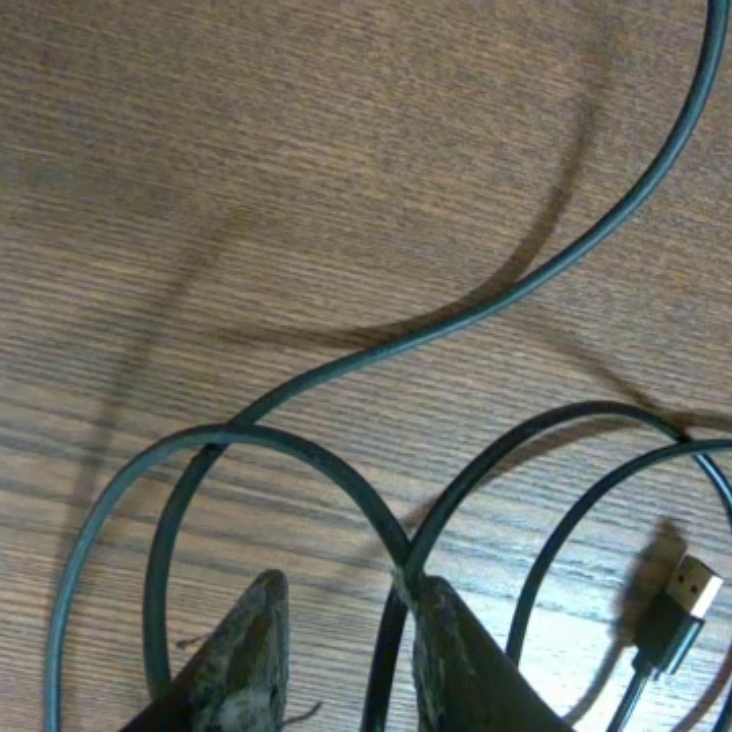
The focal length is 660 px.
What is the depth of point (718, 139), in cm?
17.1
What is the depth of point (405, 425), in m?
0.173
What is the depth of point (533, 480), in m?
0.178
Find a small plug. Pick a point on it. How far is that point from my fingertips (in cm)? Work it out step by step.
Where the fingertips would meet: at (356, 606), depth ≈ 9.5 cm
Small plug: at (669, 629), depth ≈ 17.7 cm
Forward = object depth - fingertip depth = 17.7 - 9.5 = 8.2 cm
Right of the fingertips ≈ 8.5 cm
Down from the fingertips ≈ 3.7 cm
Straight-line distance = √(forward² + right² + down²) = √(8.2² + 8.5² + 3.7²) = 12.4 cm
